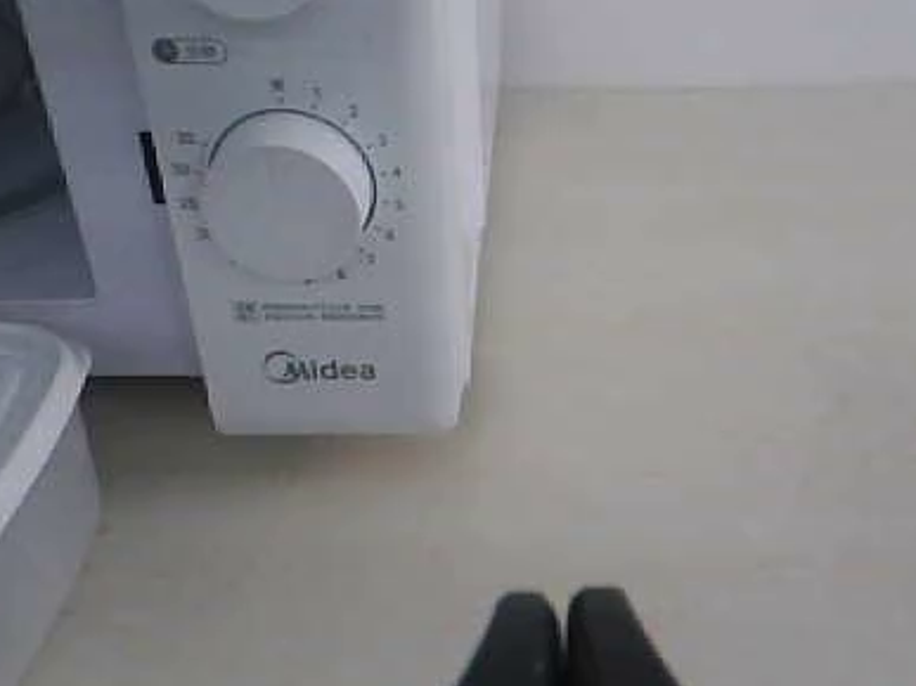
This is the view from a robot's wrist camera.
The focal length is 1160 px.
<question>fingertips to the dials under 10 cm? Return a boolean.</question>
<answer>false</answer>
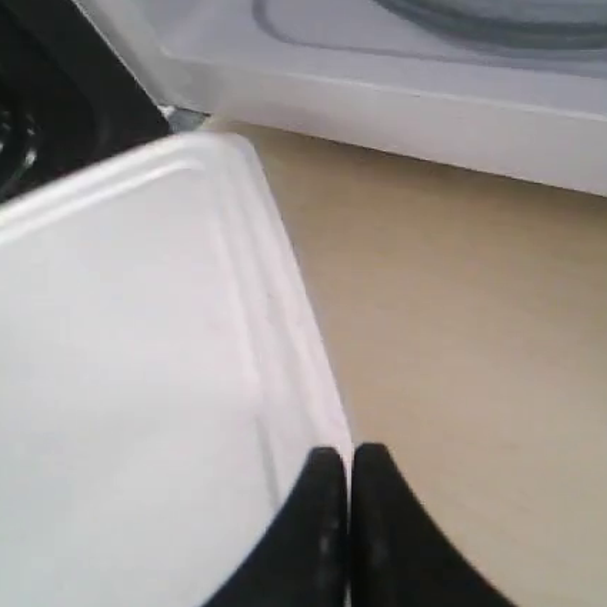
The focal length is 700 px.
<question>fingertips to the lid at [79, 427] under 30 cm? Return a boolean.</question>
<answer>true</answer>
